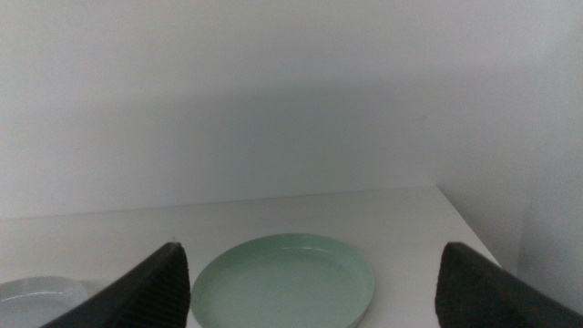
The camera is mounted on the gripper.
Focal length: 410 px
How far should you strafe to line up with the mint bowl seen at 283,281? I need it in inches. Tell me briefly.

Something like 0.7in left.

Project the fingertip-to-mint bowl seen at 283,281 vector onto the approach axis: how long is it? I need it in inches. Tell me briefly.

11.1in or so.

